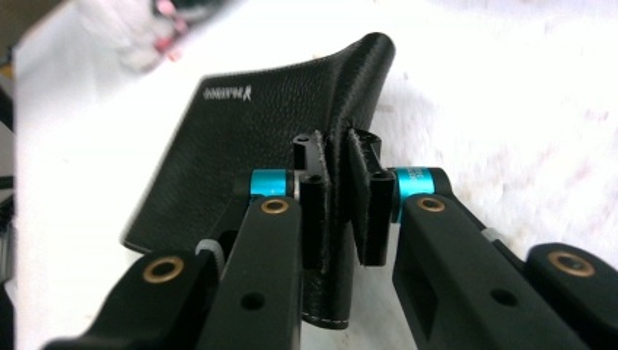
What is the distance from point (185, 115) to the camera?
159 millimetres

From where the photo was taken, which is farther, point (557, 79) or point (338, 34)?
point (338, 34)

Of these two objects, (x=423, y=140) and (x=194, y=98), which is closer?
(x=423, y=140)

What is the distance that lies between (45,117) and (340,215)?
26.8cm

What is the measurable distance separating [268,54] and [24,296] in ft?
0.609

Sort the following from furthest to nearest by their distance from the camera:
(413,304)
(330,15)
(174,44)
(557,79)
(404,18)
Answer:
(174,44) → (330,15) → (404,18) → (557,79) → (413,304)

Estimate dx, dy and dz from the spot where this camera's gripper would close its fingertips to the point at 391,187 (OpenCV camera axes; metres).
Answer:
(0.013, -0.003, -0.031)

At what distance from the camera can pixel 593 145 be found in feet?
0.335

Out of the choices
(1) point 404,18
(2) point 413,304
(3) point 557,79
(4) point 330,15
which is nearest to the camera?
(2) point 413,304

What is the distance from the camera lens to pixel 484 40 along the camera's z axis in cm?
13.4

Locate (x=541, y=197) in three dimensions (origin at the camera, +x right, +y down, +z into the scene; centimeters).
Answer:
(7.5, 0.7, 10.1)

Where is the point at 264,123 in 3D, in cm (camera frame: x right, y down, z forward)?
(-1.8, -2.1, 12.9)

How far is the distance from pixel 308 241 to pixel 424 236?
0.112ft

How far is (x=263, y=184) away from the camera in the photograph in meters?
0.086

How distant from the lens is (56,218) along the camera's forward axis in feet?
0.614

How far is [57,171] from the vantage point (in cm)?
20.7

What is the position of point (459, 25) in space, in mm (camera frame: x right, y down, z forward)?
(68, -67, 142)

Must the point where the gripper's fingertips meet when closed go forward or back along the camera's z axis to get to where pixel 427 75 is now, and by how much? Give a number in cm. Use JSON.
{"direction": "forward", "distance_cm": 2.4}

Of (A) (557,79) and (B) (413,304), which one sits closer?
(B) (413,304)

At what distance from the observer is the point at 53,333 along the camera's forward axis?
149mm

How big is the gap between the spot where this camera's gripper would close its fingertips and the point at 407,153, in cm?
3.5

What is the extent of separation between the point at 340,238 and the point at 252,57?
131 mm

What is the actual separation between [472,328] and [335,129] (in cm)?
7.1

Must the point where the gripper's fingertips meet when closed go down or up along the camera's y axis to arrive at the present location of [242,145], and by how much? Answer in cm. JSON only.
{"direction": "up", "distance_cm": 1.9}

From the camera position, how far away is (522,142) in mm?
110

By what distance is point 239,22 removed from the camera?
206mm
